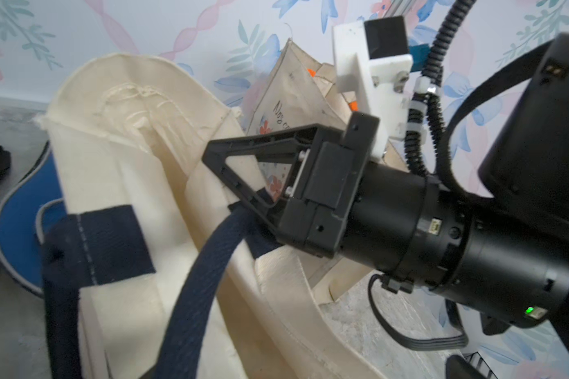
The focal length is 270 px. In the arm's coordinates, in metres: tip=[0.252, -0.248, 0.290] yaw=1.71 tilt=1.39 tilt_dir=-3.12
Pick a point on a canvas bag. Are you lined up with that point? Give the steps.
Canvas bag: pixel (132, 102)
Spot straight below the gripper: below the image
Gap right in the image ≈ -0.122 m
Gap up in the image ≈ 0.146 m
Image right, in the arm's axes = (cos(yaw), sin(yaw)) = (cos(1.71), sin(1.71)) = (-0.139, 0.990)
Image up, in the arm's axes = (-sin(yaw), cos(yaw)) = (-0.990, -0.139)
Move = gap right · image right + gap up · image up = -0.122 · (-0.139, 0.990) + 0.146 · (-0.990, -0.139) = (-0.128, -0.141) m
Goal = tip + move = (0.252, -0.248) + (-0.128, -0.141) = (0.124, -0.389) m
Length of the move = √((-0.128)² + (-0.141)²) = 0.190 m
Lined up (within 0.02 m)? 0.190 ≥ 0.02, so no
